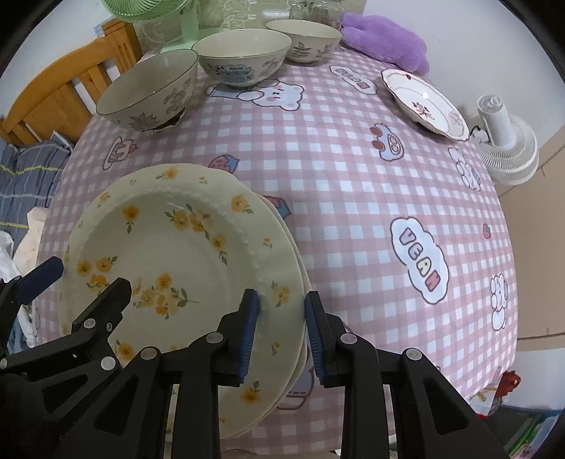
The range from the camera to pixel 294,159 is 20.1 centimetres.
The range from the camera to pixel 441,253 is 18.4 centimetres.
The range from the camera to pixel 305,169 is 19.9 centimetres.
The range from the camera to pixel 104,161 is 19.0 centimetres.
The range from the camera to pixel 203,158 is 19.6 centimetres.
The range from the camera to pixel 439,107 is 25.8 centimetres.
